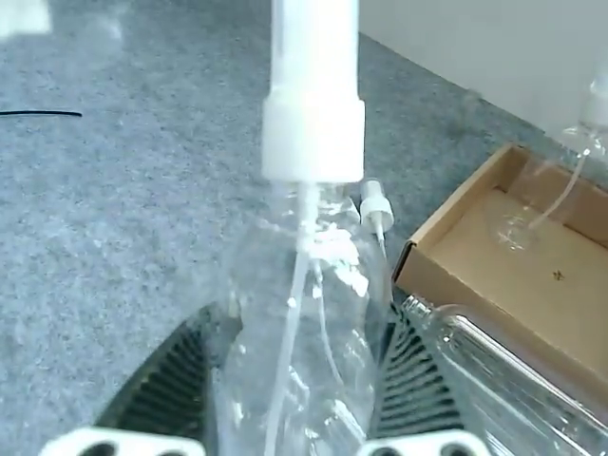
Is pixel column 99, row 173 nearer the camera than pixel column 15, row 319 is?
no
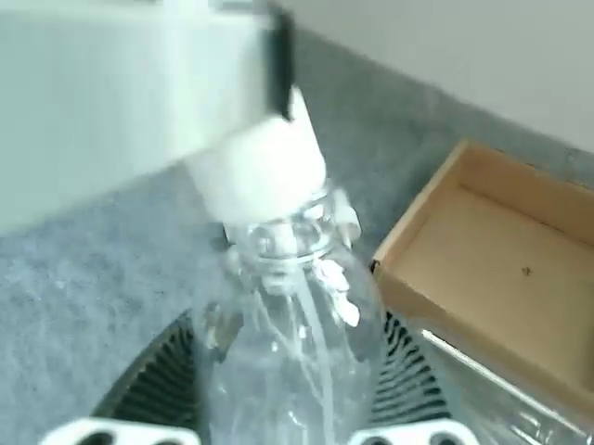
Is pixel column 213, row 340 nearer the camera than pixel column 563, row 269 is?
yes
